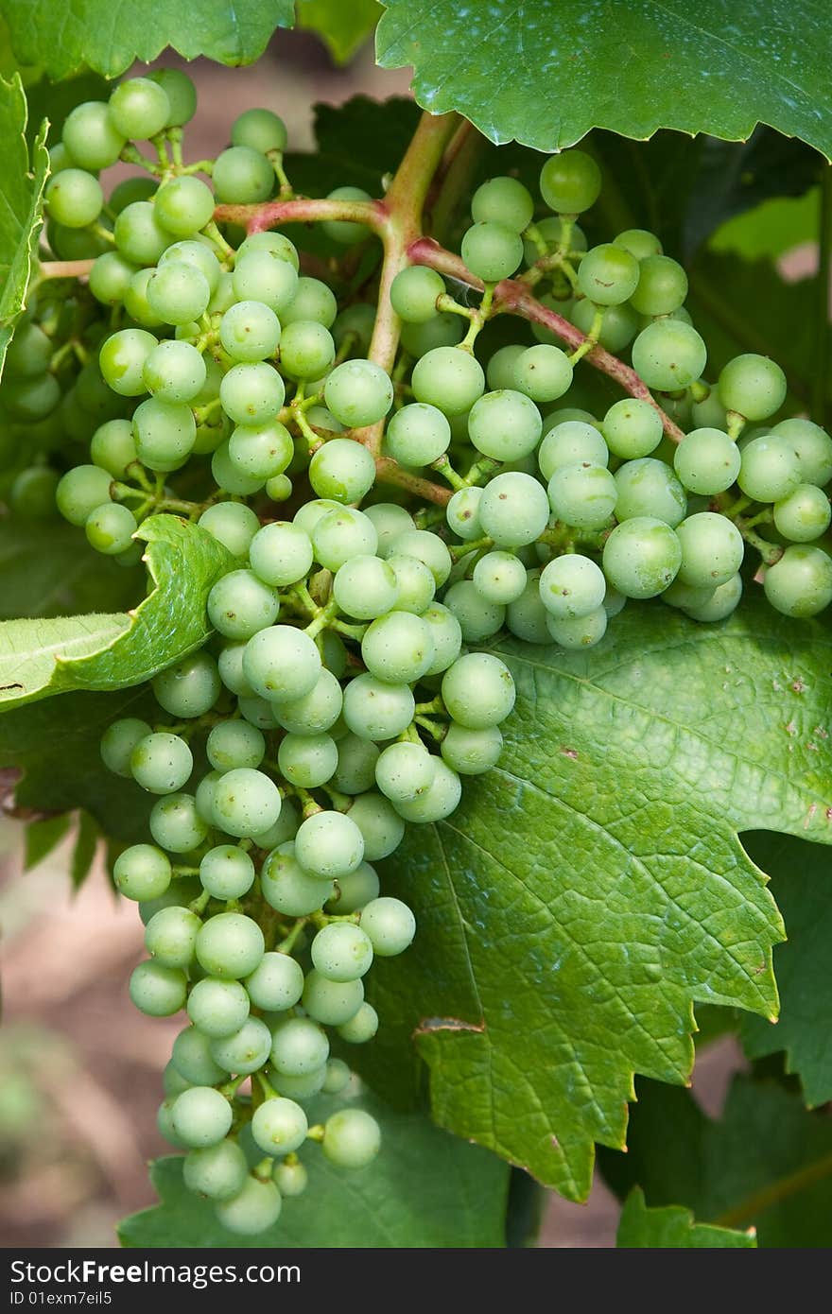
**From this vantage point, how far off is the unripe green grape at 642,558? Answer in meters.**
0.262

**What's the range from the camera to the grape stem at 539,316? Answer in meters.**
0.274

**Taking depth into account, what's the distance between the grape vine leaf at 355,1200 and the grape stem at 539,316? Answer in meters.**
0.157

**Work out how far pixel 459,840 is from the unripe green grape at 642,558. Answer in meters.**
0.053

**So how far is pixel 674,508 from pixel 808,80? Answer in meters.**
0.059

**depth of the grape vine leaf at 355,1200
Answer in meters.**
0.349

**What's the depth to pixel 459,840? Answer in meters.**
0.291

